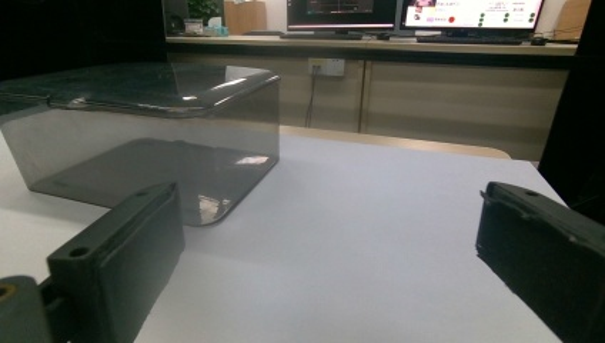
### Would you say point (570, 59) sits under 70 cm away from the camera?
No.

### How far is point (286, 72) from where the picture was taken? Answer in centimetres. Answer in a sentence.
I'd say 152.6 cm.

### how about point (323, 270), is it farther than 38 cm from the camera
No.

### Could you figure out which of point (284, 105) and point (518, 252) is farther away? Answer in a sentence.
Point (284, 105) lies farther out.

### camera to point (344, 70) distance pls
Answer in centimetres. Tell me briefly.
Approximately 145.2 cm.

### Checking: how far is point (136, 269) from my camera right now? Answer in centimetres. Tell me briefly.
Depth: 6.8 cm.

